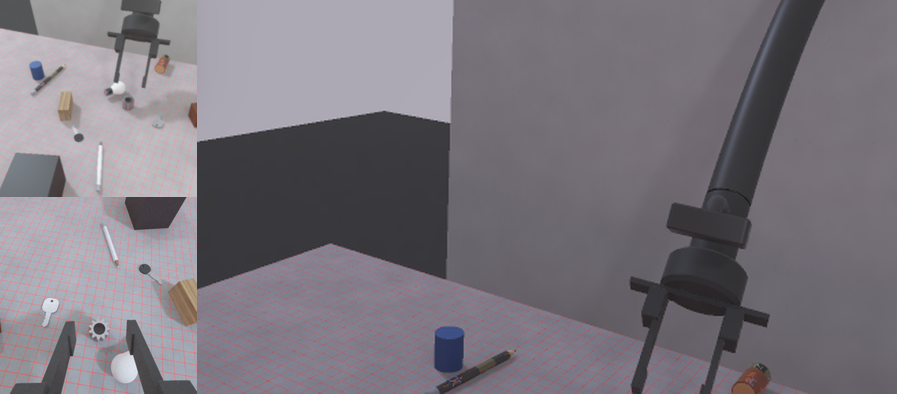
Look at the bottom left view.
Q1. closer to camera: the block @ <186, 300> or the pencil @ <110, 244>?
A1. block

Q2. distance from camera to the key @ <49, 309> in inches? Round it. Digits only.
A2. 8

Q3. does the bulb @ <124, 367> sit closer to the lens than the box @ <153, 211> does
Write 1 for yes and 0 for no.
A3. 1

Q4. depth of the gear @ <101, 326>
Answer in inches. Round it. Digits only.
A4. 7

